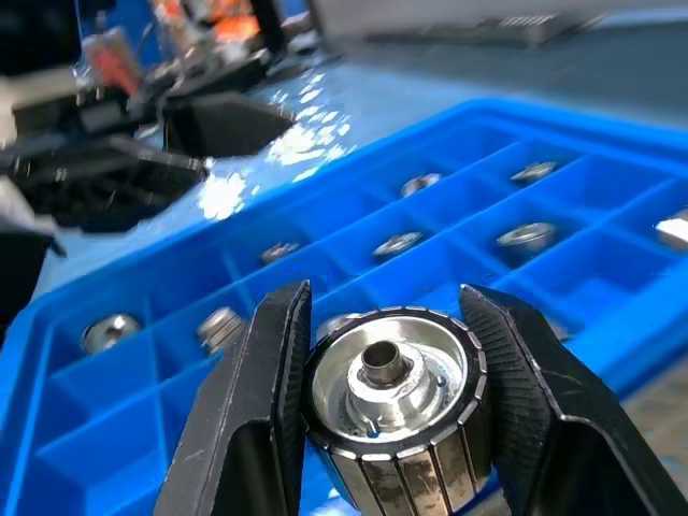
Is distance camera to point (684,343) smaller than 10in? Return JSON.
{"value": true}
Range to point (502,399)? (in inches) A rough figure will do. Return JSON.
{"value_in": 3}
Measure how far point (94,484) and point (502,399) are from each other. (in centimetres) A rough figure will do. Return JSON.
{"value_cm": 19}
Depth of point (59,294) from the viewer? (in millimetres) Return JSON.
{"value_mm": 252}
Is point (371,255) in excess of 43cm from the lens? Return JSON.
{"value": false}
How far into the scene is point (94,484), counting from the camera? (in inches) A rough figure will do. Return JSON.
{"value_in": 7}
